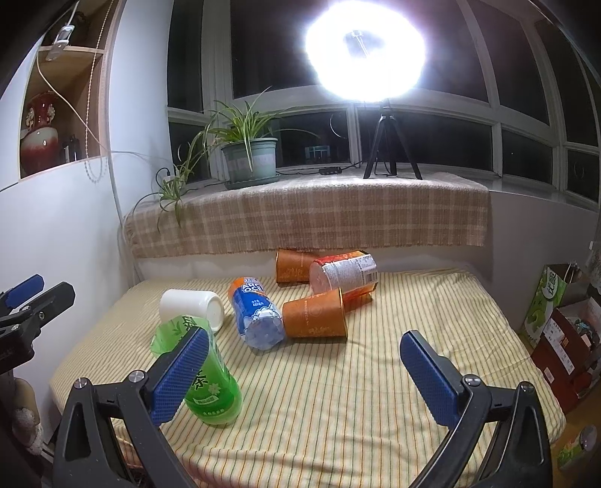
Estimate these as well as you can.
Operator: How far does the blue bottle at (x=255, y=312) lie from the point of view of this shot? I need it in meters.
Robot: 0.296 meters.
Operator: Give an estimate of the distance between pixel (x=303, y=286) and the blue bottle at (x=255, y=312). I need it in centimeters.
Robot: 18.3 centimeters.
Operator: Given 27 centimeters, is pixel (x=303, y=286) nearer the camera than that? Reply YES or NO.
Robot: NO.
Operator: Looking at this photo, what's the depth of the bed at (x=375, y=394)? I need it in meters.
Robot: 0.226 meters.
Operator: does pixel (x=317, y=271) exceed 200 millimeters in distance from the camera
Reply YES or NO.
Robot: YES.
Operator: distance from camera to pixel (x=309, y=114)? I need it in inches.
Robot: 40.9 inches.
